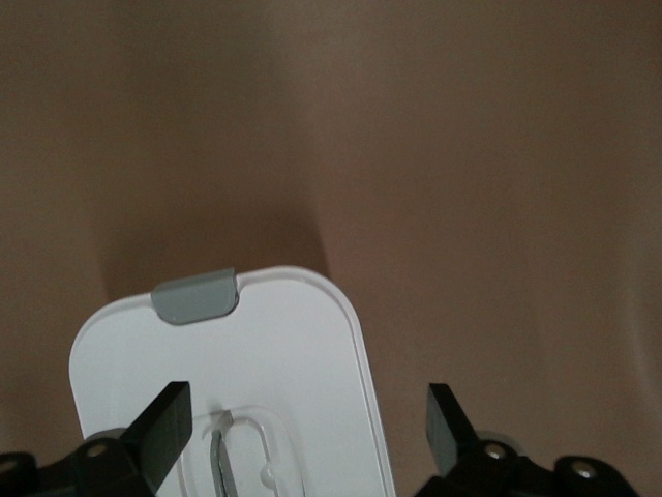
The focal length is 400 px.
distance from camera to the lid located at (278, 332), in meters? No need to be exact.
0.31 m.
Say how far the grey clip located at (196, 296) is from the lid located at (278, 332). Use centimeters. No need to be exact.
7 cm.
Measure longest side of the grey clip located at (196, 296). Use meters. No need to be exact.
0.06 m.
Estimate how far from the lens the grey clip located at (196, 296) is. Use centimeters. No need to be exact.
30 cm.
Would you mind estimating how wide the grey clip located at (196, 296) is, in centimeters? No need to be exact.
4 cm.
